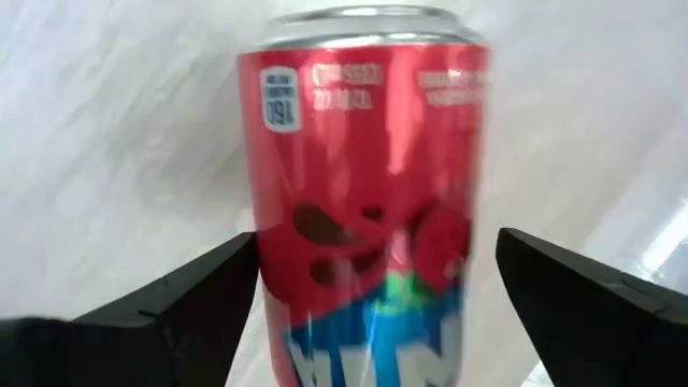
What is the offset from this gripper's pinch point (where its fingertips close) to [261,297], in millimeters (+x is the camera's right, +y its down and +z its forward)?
(-45, 26, 39)

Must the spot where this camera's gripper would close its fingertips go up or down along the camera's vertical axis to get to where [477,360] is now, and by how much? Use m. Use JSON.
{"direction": "down", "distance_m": 0.075}

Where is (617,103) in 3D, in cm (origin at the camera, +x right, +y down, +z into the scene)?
(13.0, -4.3, 16.4)

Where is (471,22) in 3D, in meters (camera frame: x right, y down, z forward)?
(0.050, -0.067, 0.135)

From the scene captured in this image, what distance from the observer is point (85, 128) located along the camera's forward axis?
0.371 feet

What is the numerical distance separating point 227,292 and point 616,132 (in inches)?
7.49

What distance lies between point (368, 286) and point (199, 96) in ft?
0.286

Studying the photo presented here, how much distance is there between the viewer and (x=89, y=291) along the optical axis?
0.423 ft

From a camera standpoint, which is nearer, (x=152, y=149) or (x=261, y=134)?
(x=261, y=134)

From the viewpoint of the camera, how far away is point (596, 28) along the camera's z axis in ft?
0.488

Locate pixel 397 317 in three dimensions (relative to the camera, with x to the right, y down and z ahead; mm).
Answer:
(12, 28, 80)

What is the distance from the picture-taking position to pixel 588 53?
0.497 feet

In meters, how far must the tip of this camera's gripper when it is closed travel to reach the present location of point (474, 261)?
0.084

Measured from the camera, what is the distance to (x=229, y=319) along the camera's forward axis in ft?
0.289

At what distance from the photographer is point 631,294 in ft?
0.214

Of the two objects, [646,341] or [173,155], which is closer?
[646,341]

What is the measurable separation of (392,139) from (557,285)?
5.2 centimetres

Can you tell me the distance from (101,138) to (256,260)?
0.067m

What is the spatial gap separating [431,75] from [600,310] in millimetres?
58

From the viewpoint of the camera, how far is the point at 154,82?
11.4 centimetres

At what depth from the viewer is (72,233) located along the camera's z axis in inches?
4.78

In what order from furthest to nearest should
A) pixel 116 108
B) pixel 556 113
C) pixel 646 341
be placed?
1. pixel 556 113
2. pixel 116 108
3. pixel 646 341

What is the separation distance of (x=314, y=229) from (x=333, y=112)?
1.02 inches

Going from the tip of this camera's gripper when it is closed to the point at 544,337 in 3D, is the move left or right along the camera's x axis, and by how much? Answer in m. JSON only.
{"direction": "right", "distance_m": 0.039}

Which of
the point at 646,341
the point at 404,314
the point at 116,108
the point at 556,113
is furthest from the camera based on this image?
the point at 556,113

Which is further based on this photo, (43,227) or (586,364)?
(43,227)

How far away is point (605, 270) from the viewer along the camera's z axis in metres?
0.076
